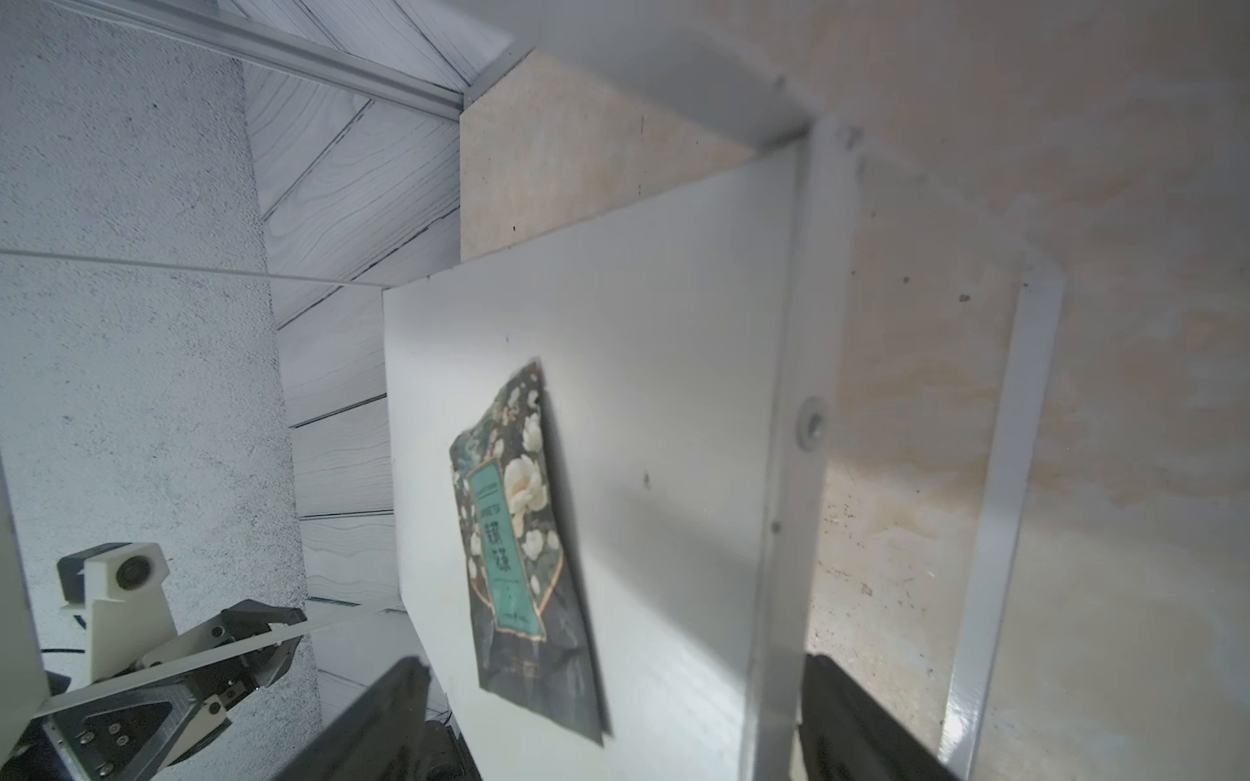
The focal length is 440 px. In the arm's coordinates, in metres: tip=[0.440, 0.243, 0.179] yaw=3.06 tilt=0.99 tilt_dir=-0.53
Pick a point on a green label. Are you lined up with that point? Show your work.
Green label: at (505, 573)
Going straight down, the gripper lands at: (630, 660)
Error right in the image ≈ -0.062 m
Error up in the image ≈ -0.002 m
Image right, in the arm's axes = (cos(yaw), sin(yaw)) = (cos(3.06), sin(3.06)) = (-0.997, 0.082)
Image up, in the arm's axes = (-sin(yaw), cos(yaw)) = (-0.082, -0.997)
Move = error right · image right + error up · image up = -0.062 · (-0.997, 0.082) + (-0.002) · (-0.082, -0.997) = (0.062, -0.003) m
New position = tip + move = (0.440, 0.243) + (0.062, -0.003) = (0.502, 0.240) m
Distance to move = √(0.062² + (-0.003)²) = 0.062 m
Lined up (within 0.02 m)? 0.062 ≥ 0.02, so no
